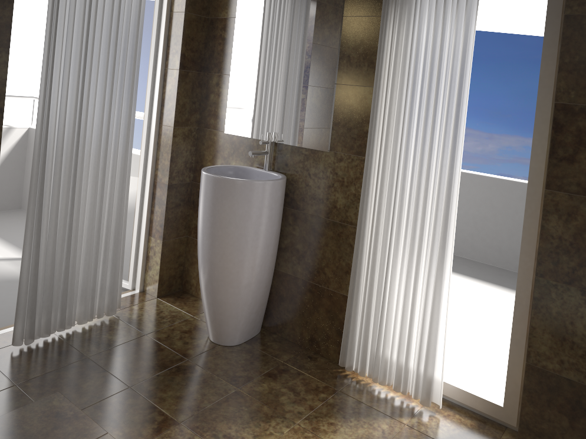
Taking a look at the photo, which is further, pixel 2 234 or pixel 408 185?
pixel 2 234

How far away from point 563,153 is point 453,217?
1.76ft

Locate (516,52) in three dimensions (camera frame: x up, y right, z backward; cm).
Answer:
(524, 716, -1555)

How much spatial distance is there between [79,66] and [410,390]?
2.22 m

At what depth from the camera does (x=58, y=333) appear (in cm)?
284

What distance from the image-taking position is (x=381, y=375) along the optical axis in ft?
8.64

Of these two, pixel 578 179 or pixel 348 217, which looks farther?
pixel 348 217

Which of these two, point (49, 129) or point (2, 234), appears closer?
point (49, 129)

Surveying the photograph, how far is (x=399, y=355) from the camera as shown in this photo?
256cm

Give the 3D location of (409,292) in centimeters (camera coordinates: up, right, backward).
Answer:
(-32, 54, -249)

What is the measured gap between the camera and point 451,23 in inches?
85.4

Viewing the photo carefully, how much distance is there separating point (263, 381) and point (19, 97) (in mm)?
3716

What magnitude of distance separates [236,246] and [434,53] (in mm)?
1345

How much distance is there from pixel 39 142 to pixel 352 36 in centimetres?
163

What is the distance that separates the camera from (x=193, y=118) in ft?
10.5

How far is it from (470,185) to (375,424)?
301cm

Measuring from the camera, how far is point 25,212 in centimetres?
494

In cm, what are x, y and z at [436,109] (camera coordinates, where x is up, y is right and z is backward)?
(49, 65, -227)

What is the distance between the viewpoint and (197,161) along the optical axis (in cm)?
330

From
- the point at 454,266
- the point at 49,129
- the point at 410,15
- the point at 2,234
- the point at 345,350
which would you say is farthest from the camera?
the point at 454,266

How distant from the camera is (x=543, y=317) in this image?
7.20 feet

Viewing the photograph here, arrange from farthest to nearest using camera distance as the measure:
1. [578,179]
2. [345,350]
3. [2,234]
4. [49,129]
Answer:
[2,234], [345,350], [49,129], [578,179]

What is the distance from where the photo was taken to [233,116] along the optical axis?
3.05 meters
